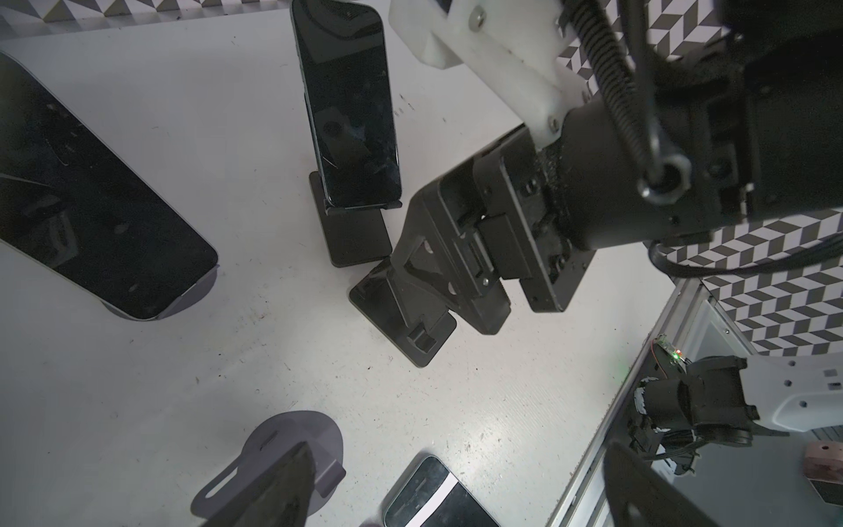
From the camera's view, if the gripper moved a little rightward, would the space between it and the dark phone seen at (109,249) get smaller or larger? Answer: larger
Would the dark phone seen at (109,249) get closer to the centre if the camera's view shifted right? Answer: no
